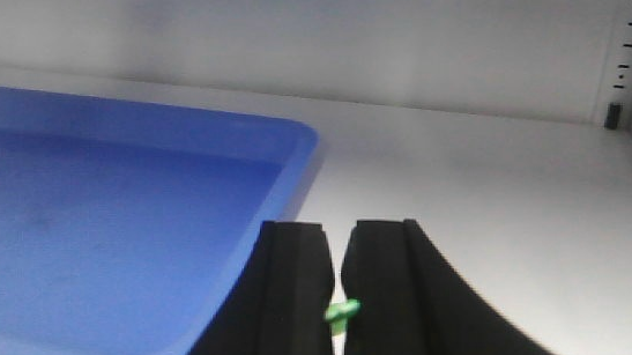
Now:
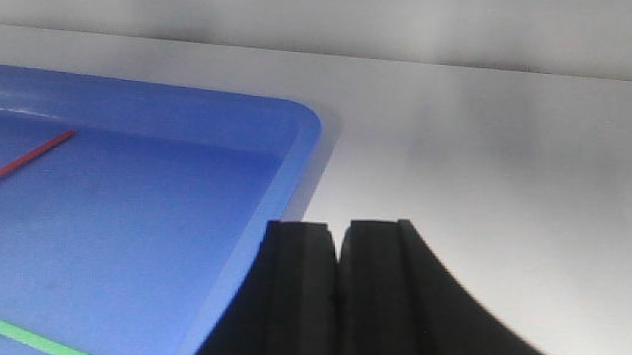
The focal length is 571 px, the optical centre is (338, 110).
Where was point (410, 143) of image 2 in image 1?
[384, 160]
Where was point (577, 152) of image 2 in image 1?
[516, 168]
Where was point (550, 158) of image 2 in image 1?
[495, 172]
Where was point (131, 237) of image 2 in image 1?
[159, 219]
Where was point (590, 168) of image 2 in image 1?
[527, 178]
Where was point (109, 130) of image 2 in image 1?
[126, 145]
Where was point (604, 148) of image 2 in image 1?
[537, 166]
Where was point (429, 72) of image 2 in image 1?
[395, 112]
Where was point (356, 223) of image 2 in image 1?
on the gripper
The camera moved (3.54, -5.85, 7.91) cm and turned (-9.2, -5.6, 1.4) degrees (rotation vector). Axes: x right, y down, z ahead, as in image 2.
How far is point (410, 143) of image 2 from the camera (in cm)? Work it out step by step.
Same point in image 1: (384, 160)
Lens distortion: small
Without the rotation = (384, 160) rotated by (9.2, 5.6, -1.4) degrees = (441, 66)
Disparity in y = 66 - 143 = -77 px
Pixels from centre = 66 - 110 = -44 px
Depth = (focal length * move down - pixels from centre * move ahead) / disparity = (571 * (-5.85) - (-44) * 7.91) / (-77) = (-3340.35 - (-348.04)) / (-77) = -2992.31 / (-77) = 38.9 cm
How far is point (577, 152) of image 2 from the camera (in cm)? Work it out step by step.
Same point in image 1: (516, 168)
Lens distortion: small
Without the rotation = (516, 168) rotated by (9.2, 5.6, -1.4) degrees = (579, 71)
Disparity in y = 71 - 152 = -81 px
Pixels from centre = 71 - 110 = -39 px
Depth = (focal length * move down - pixels from centre * move ahead) / disparity = (571 * (-5.85) - (-39) * 7.91) / (-81) = (-3340.35 - (-308.49)) / (-81) = -3031.86 / (-81) = 37.4 cm
